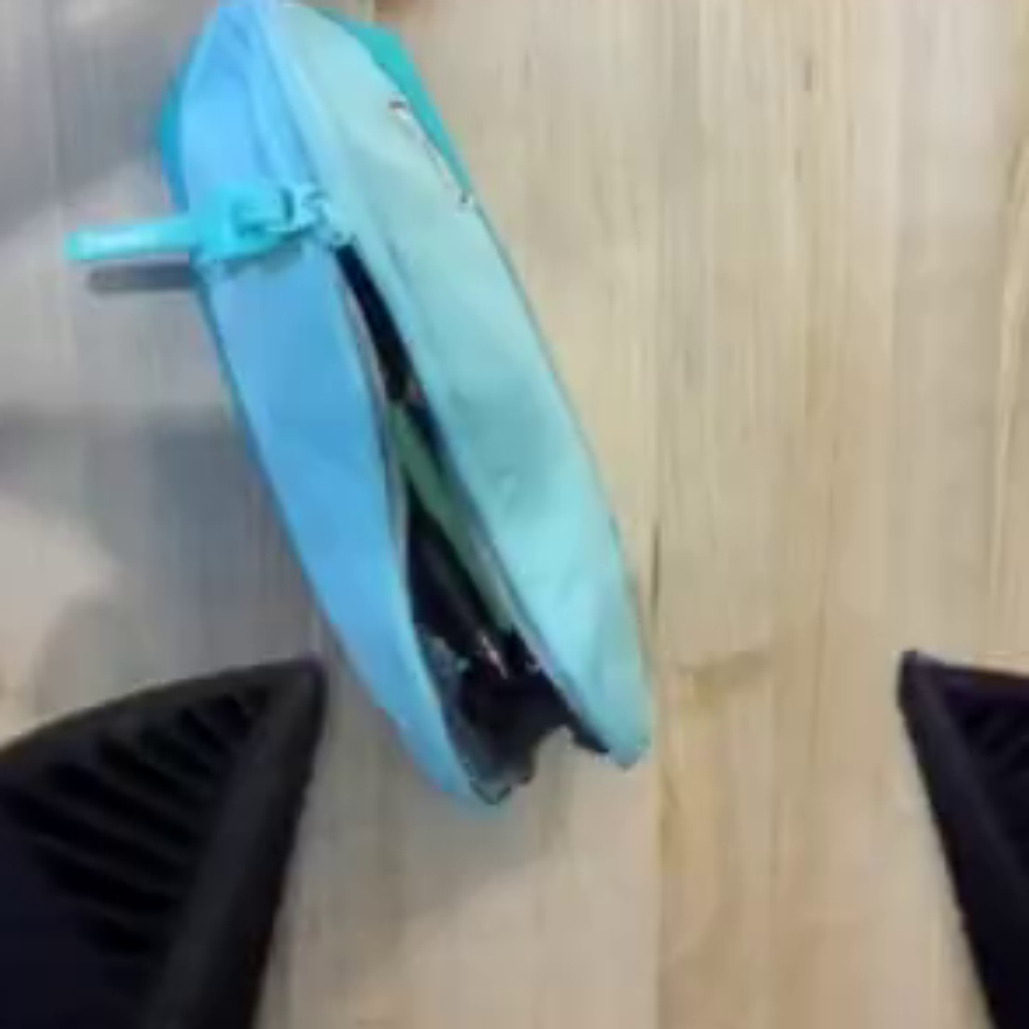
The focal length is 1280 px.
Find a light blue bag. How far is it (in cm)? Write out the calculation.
Location: (397, 400)
Edges: (182, 72), (643, 749)
Apparent span = √((643 - 182)² + (749 - 72)²) = 819 px
Real span ≈ 22.6 cm
Distance = focal length × real span / apparent span = 1280 × 22.6 / 819 = 35.3 cm
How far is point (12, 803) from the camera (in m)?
0.139
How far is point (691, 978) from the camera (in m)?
0.478
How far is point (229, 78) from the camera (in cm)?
32.4
